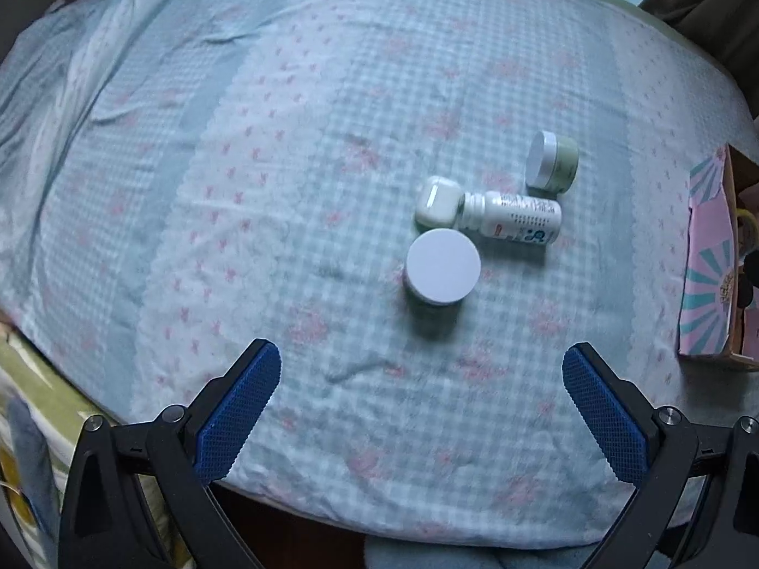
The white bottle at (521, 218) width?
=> My estimate is 46 millimeters.
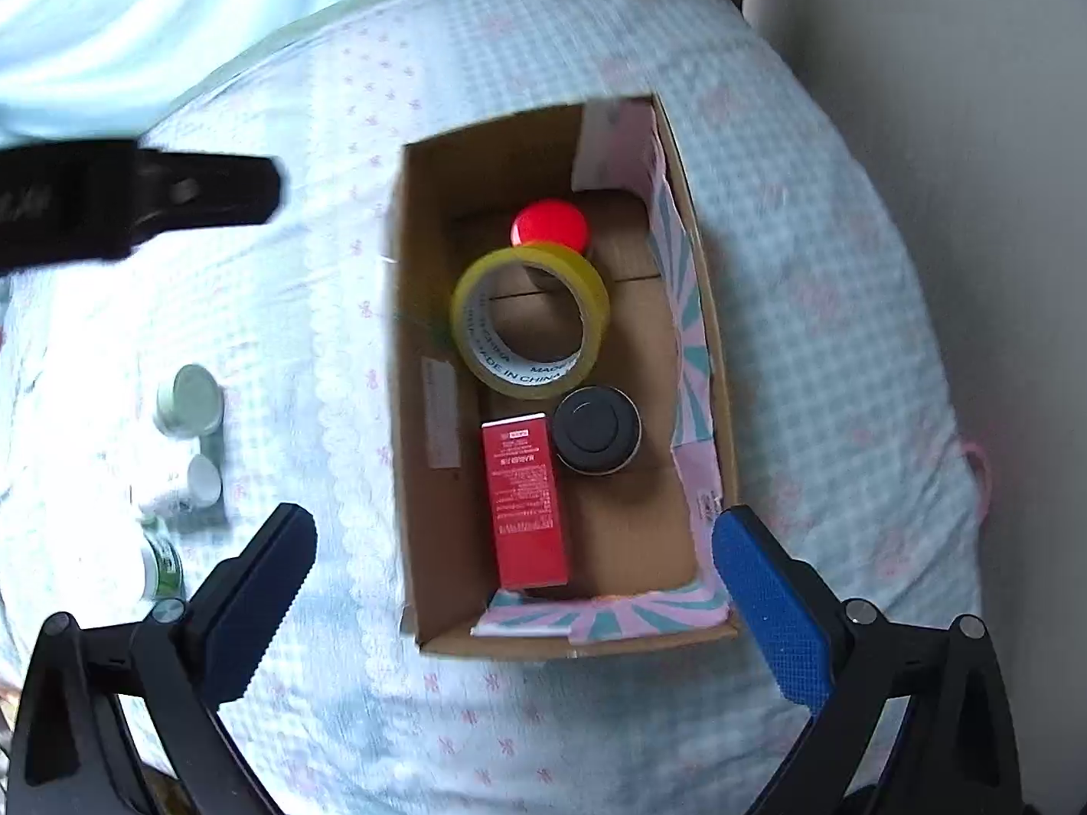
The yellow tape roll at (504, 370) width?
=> My estimate is 95 millimeters.
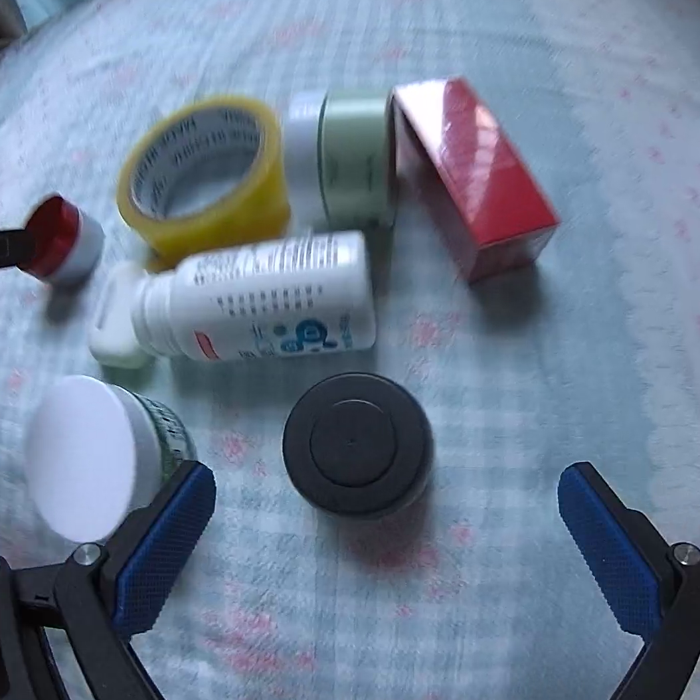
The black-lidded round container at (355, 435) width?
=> My estimate is 50 millimeters.
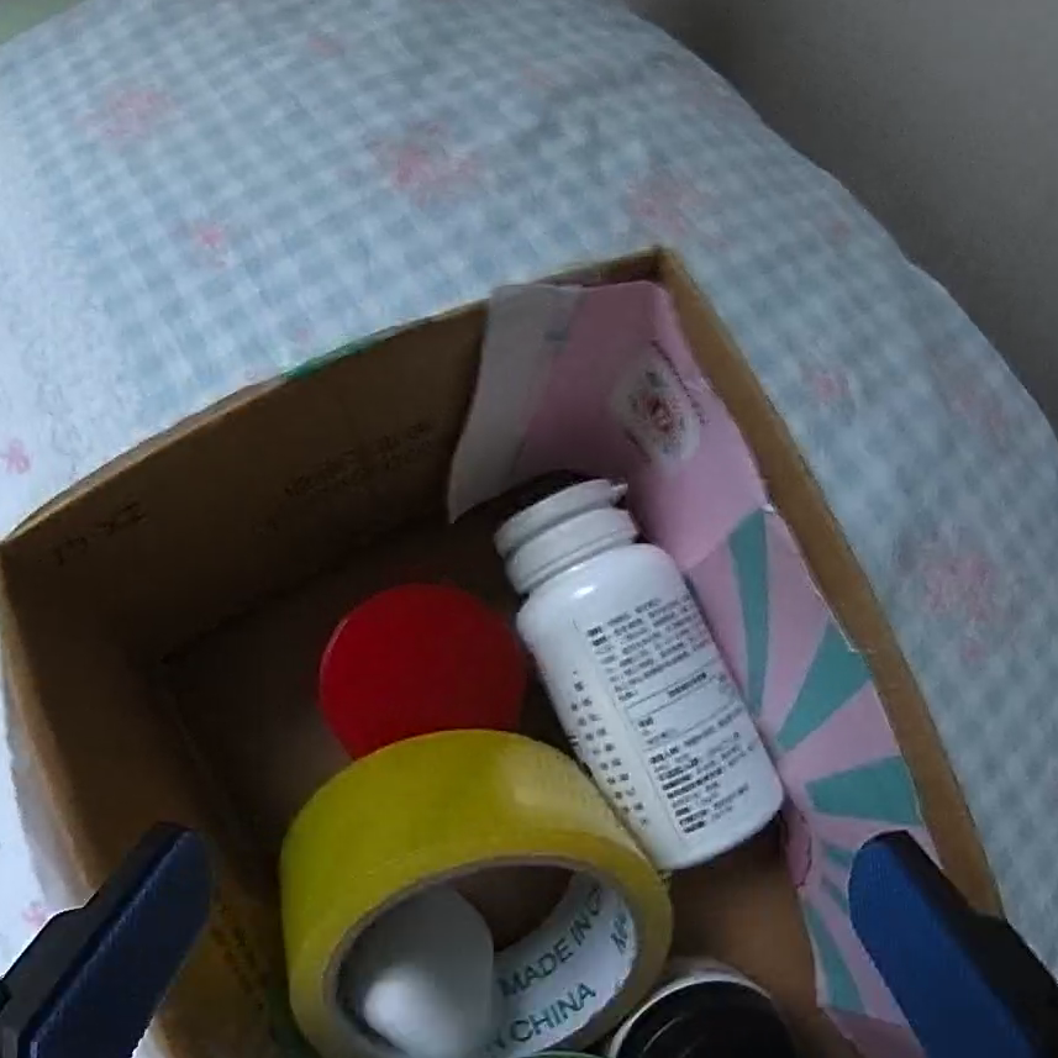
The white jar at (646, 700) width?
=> My estimate is 45 millimeters.
